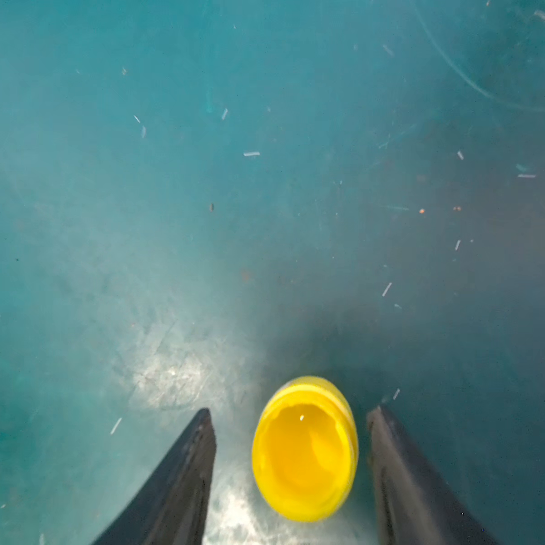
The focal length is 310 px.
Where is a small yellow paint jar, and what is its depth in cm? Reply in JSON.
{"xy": [302, 415], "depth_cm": 9.1}
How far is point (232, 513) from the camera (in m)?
0.113
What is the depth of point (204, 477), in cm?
8.7
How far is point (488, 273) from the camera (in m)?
0.119
